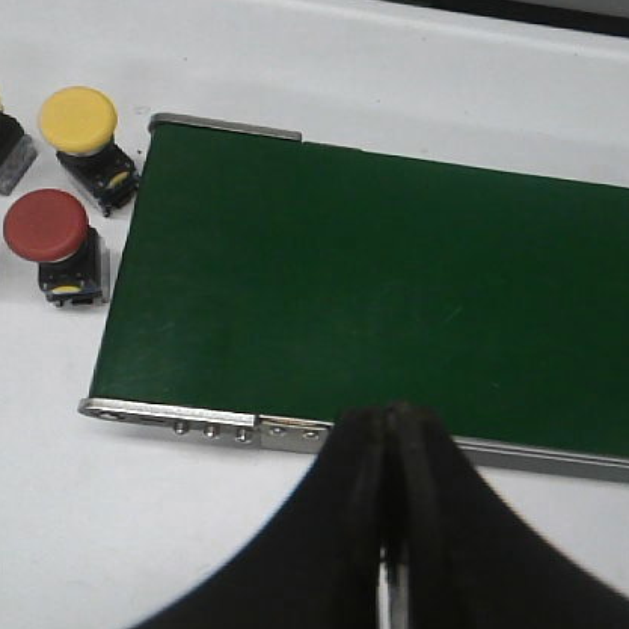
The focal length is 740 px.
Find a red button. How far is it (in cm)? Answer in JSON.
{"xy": [46, 223], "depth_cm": 35.5}
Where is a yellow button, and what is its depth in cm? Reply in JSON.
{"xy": [76, 121], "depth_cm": 37.6}
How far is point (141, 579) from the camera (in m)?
0.373
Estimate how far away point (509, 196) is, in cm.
39.8
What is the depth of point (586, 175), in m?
0.491
